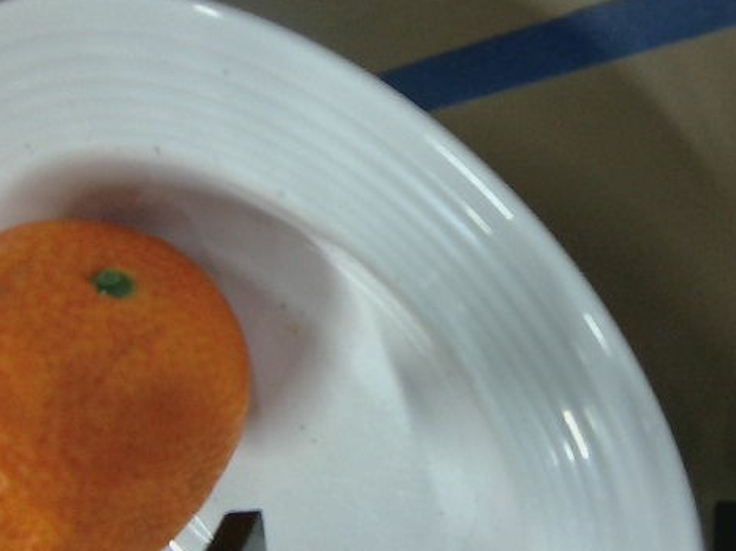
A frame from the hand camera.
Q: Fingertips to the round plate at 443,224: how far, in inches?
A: 3
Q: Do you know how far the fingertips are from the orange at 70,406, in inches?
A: 3
